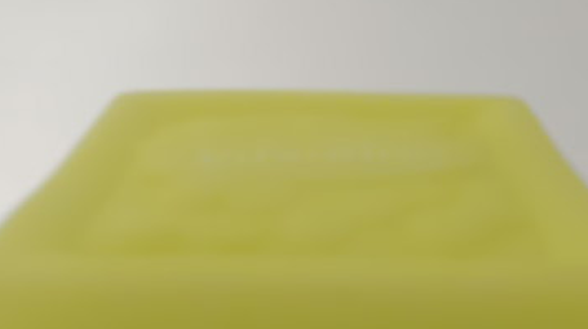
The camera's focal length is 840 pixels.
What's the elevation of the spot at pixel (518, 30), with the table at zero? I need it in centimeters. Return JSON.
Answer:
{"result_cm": 0.0}
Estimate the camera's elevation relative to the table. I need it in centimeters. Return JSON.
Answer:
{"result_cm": 22.1}
